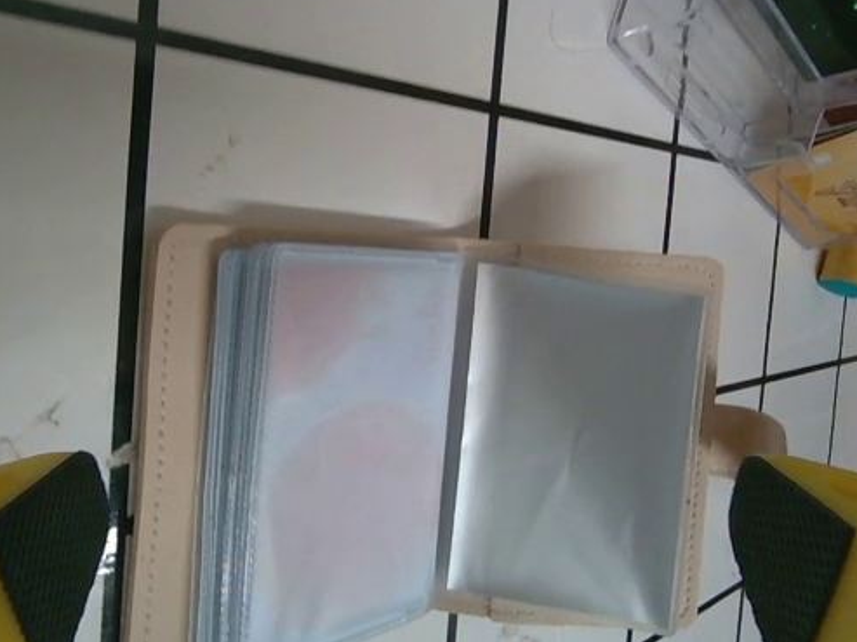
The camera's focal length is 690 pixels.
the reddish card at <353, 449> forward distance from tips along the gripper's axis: 5.5 cm
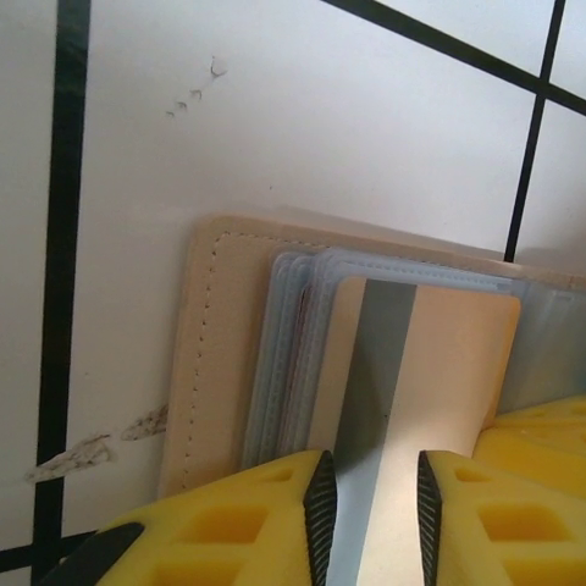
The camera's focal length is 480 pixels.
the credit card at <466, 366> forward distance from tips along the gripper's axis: 2.3 cm
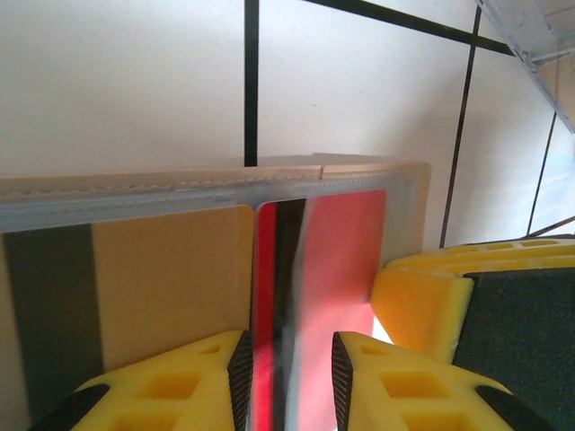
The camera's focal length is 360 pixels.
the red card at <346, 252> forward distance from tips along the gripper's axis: 2.9 cm
